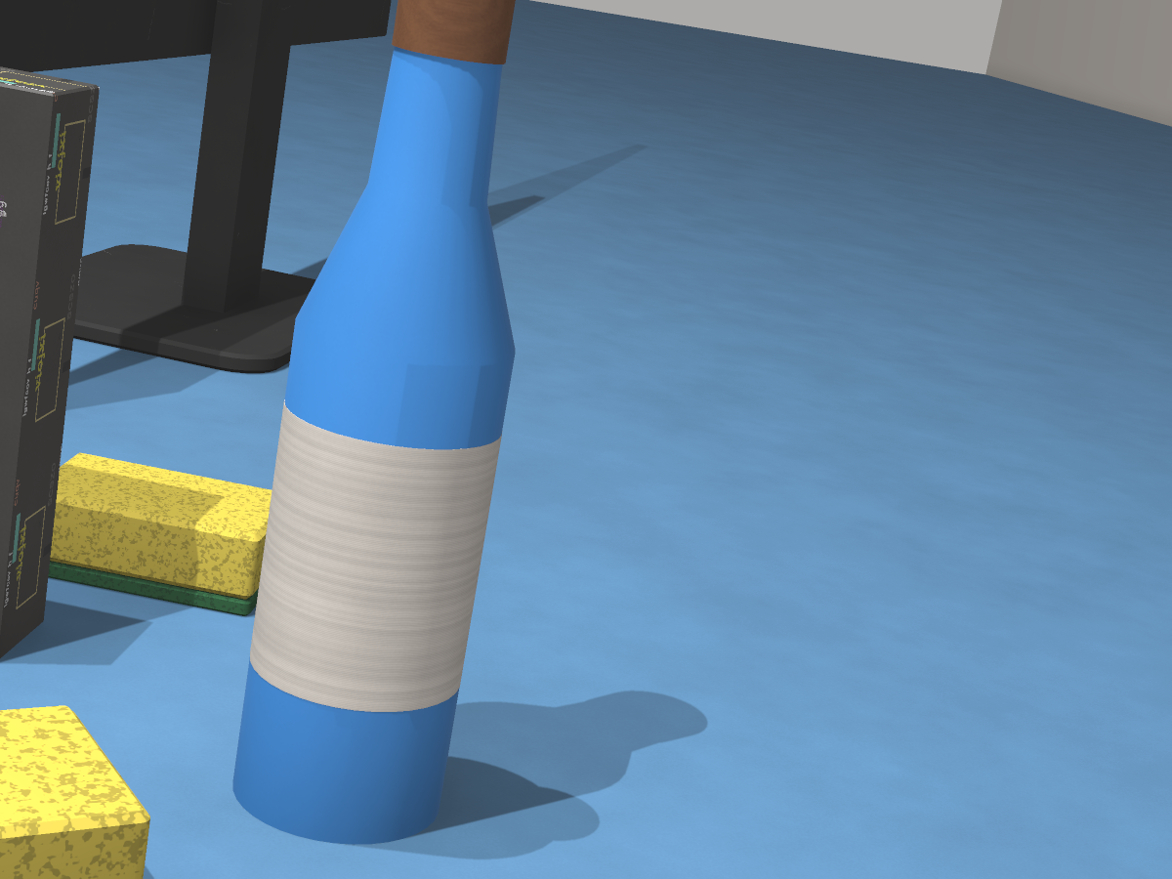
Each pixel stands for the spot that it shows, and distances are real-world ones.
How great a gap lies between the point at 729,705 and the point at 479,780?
0.12 metres

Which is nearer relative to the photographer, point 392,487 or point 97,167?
point 392,487

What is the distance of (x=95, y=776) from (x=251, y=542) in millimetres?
203

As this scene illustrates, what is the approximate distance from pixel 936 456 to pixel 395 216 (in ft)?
2.06

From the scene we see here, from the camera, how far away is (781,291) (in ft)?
4.93

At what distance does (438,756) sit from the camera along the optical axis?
545mm

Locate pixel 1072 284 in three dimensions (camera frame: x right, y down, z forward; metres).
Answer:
(0.455, -0.145, 1.811)

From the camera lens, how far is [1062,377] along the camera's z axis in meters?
1.36

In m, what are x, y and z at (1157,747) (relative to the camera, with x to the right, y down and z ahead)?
(0.209, 0.113, 0.709)

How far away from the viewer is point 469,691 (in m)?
0.65

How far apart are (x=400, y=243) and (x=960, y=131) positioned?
3.00 meters

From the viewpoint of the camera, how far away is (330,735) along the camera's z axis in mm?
524

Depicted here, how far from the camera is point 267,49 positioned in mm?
1049

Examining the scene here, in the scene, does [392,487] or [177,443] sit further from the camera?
[177,443]

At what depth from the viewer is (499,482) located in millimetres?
886

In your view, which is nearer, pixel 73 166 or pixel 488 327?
pixel 488 327

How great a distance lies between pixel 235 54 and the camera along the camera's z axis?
40.76 inches

